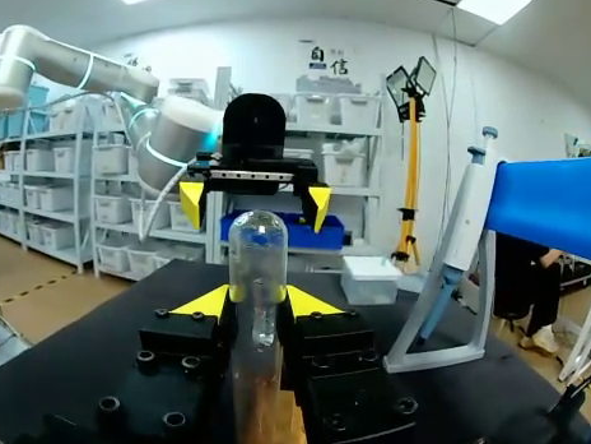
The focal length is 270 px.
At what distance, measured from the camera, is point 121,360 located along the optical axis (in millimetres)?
258

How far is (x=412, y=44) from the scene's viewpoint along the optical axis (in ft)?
6.876

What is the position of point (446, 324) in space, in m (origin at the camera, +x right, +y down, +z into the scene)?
(0.279, 0.192, 0.410)

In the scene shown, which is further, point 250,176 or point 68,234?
point 68,234

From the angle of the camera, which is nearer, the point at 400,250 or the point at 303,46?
the point at 400,250

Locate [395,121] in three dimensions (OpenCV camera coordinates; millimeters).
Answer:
(926, -865, 2189)

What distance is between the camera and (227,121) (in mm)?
263

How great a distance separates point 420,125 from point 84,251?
3440 mm

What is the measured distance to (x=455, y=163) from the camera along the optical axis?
7.402 ft

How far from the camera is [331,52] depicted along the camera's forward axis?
213.7cm

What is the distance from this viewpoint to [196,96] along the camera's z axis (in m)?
1.832

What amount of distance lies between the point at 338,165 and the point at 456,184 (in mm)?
1407

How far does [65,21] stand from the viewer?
4.781 feet

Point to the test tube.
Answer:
(256, 277)

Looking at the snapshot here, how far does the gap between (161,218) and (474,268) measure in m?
2.766

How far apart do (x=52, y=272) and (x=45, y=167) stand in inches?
46.62

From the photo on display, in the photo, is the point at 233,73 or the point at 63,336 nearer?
the point at 63,336

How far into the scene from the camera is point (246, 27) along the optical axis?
2103 mm
